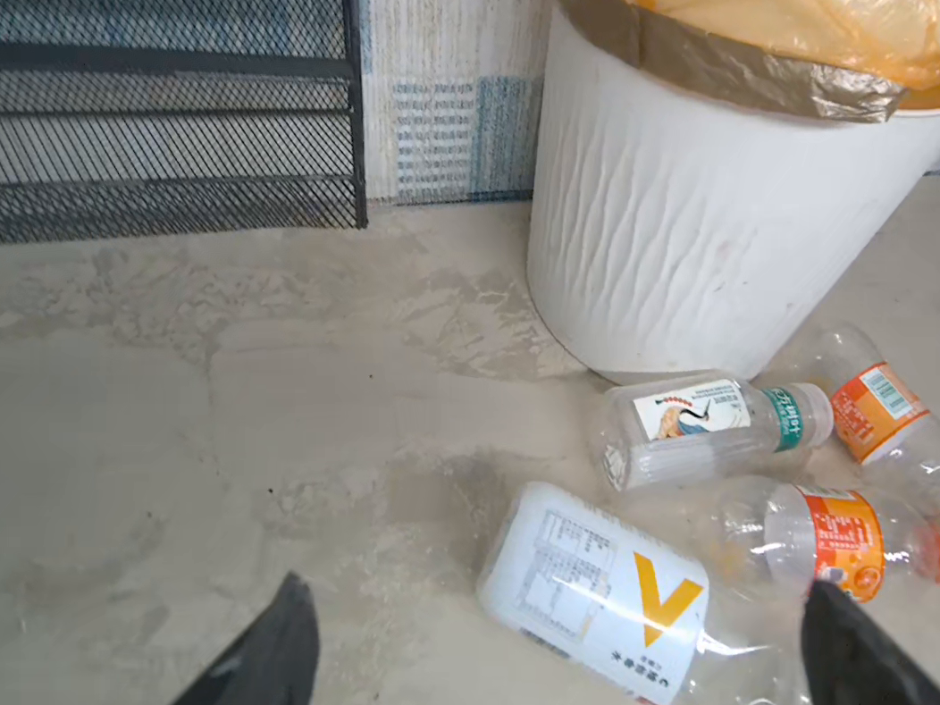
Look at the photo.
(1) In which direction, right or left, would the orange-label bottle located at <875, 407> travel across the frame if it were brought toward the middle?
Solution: left
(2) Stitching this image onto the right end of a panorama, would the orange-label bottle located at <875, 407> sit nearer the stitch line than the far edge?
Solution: no
